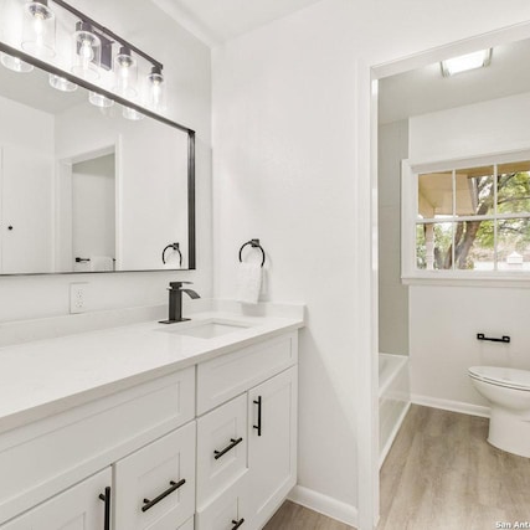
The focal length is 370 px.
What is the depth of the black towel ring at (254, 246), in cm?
195.0
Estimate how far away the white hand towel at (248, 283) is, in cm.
190.9
